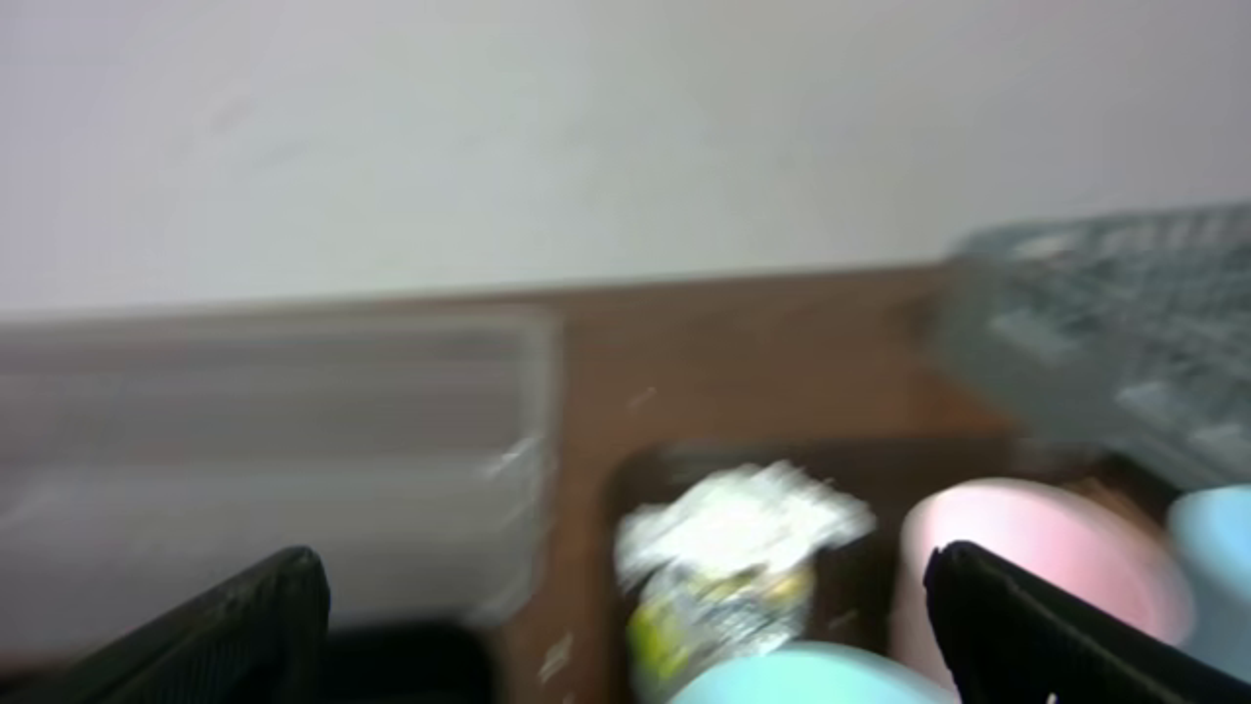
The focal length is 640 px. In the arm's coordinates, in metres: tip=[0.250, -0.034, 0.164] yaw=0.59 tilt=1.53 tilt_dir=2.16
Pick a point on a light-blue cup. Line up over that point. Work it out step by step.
Light-blue cup: at (1208, 517)
Spot straight below the gripper: below the image
Offset right in the image ≈ 0.219 m
Offset up in the image ≈ 0.108 m
Image right, in the arm's axes = (cos(yaw), sin(yaw)) = (cos(0.59), sin(0.59)) = (0.831, 0.556)
Image up, in the arm's axes = (-sin(yaw), cos(yaw)) = (-0.556, 0.831)
Move = offset right * image right + offset up * image up = 0.219 * (0.831, 0.556) + 0.108 * (-0.556, 0.831) = (0.122, 0.212) m
Goal = tip + move = (0.250, -0.034) + (0.122, 0.212) = (0.372, 0.178) m
Distance to move = sqrt(0.122^2 + 0.212^2) = 0.245 m
Already lined up (within 0.02 m)? 0.245 >= 0.02, so no
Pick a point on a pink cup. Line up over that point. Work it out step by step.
Pink cup: at (1040, 527)
Spot straight below the gripper: below the image
Offset right in the image ≈ 0.159 m
Offset up in the image ≈ 0.109 m
Image right, in the arm's axes = (cos(yaw), sin(yaw)) = (cos(0.59), sin(0.59)) = (0.831, 0.556)
Image up, in the arm's axes = (-sin(yaw), cos(yaw)) = (-0.556, 0.831)
Move = offset right * image right + offset up * image up = 0.159 * (0.831, 0.556) + 0.109 * (-0.556, 0.831) = (0.072, 0.179) m
Goal = tip + move = (0.250, -0.034) + (0.072, 0.179) = (0.322, 0.145) m
Distance to move = sqrt(0.072^2 + 0.179^2) = 0.193 m
Already lined up (within 0.02 m)? 0.193 >= 0.02, so no
